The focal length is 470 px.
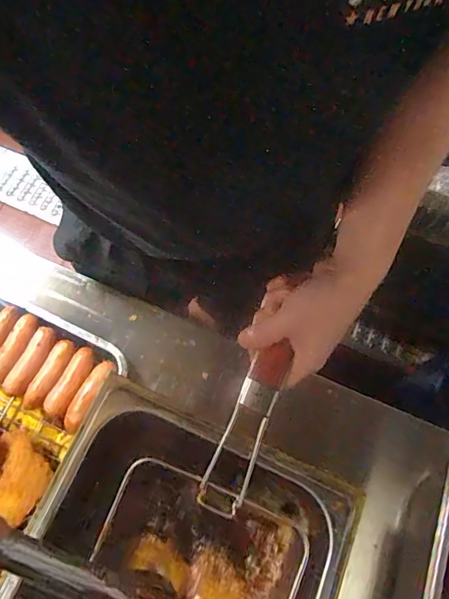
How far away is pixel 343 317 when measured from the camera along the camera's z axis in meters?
0.466

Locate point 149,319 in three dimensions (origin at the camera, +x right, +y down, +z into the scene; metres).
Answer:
(-0.110, 0.025, 0.693)

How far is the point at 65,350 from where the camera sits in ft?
2.060

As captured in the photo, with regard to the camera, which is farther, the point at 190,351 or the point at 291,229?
the point at 190,351

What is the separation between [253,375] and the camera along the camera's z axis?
0.482 meters

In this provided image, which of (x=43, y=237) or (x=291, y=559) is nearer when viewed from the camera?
(x=291, y=559)

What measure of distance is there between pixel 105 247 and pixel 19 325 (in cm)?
16.3

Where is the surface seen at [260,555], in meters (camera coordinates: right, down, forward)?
(0.035, 0.253, 0.516)

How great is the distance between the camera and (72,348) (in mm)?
631

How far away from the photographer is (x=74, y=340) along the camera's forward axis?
25.06 inches

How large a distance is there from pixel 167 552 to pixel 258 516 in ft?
0.323

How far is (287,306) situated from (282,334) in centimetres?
2.7

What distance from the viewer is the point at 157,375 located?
66.7 cm

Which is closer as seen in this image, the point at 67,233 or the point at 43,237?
the point at 67,233

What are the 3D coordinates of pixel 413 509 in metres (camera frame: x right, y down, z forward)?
(0.231, 0.254, 0.634)

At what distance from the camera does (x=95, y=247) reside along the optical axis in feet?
1.981

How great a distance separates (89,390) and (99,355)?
1.84 inches

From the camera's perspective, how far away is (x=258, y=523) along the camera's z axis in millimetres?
526

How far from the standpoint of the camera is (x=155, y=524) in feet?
1.703

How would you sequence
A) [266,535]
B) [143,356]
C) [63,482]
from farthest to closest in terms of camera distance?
[143,356] > [266,535] > [63,482]

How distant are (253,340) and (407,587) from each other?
35.0 centimetres

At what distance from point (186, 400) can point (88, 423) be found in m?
0.189

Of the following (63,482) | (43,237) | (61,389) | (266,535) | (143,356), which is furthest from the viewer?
(43,237)
